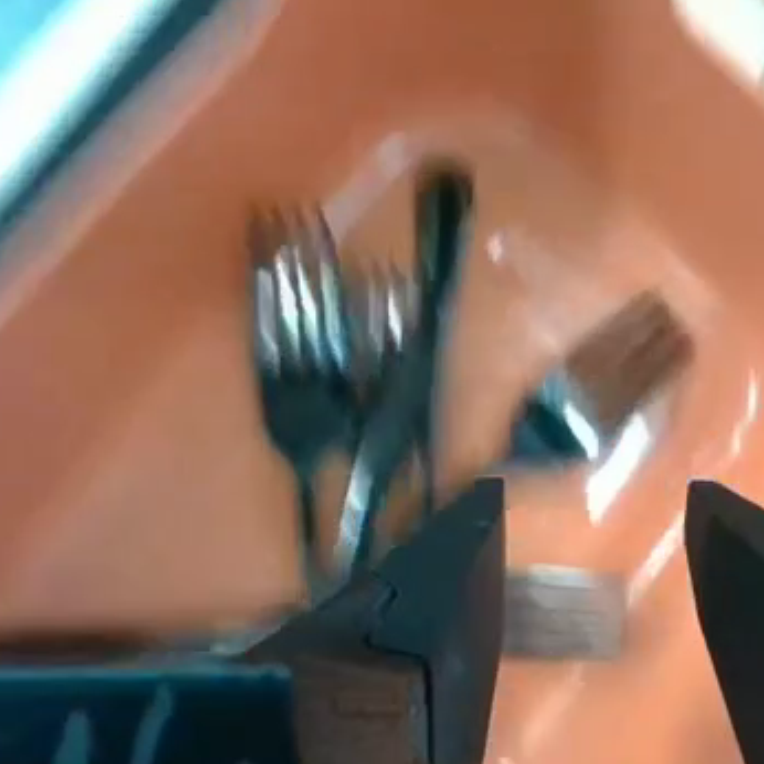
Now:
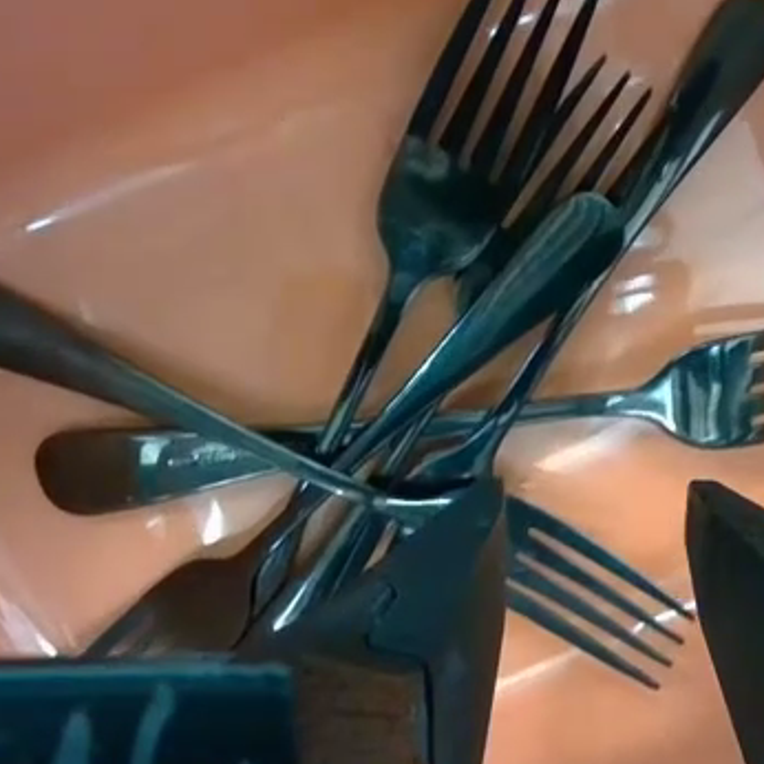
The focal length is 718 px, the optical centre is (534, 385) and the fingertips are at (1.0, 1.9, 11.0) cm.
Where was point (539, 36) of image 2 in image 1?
[316, 271]
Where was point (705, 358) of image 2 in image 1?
[544, 412]
